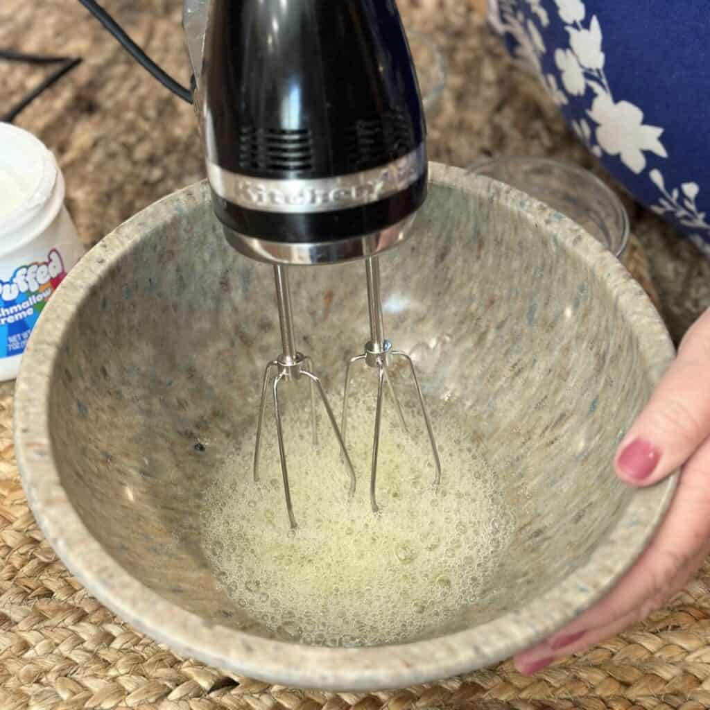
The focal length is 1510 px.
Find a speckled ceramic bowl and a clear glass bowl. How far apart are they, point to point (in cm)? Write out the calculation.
Speckled ceramic bowl: at (199, 388), depth: about 71.1 cm
Clear glass bowl: at (566, 195), depth: about 89.7 cm
Offset in the image plane: about 22.7 cm
Depth offset = 89.7 - 71.1 = 18.6 cm
Straight-line distance = sqrt(offset in the image plane^2 + depth offset^2) = sqrt(22.7^2 + 18.6^2) = 29.3 cm
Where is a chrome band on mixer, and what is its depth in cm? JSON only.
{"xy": [319, 187], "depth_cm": 52.2}
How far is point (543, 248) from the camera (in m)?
0.682
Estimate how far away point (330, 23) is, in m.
0.516
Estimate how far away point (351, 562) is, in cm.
65.7
